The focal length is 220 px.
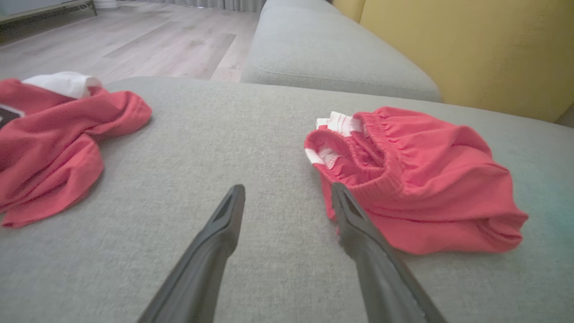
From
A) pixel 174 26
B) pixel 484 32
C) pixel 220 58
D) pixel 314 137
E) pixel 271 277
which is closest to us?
pixel 271 277

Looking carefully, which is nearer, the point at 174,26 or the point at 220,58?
the point at 220,58

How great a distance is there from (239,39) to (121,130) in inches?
81.78

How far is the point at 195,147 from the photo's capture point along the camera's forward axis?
0.226 meters

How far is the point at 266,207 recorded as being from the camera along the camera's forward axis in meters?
0.181

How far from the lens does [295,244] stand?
0.161 meters

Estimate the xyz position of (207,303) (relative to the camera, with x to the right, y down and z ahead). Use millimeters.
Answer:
(-23, 39, 63)

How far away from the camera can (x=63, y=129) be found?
182mm

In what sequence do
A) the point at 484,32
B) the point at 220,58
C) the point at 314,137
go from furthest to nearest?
the point at 220,58 > the point at 484,32 > the point at 314,137

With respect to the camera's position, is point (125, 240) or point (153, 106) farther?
point (153, 106)

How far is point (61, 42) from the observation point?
4.788 feet

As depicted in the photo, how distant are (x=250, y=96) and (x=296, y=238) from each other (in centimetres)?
24.2

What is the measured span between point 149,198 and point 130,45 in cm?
194.0

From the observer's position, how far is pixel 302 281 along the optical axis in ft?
0.477

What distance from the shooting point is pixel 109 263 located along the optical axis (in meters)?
0.141

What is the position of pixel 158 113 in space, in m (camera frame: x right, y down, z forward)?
(-0.159, -0.071, 0.270)

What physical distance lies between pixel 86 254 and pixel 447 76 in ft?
2.778

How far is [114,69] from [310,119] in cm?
147.2

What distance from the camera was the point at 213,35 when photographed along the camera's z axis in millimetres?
1936

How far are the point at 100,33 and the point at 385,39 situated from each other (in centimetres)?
212.0

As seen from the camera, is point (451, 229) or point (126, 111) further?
point (126, 111)

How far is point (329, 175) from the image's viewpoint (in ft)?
0.601

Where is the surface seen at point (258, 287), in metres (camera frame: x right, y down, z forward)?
(-0.019, 0.075, 0.141)
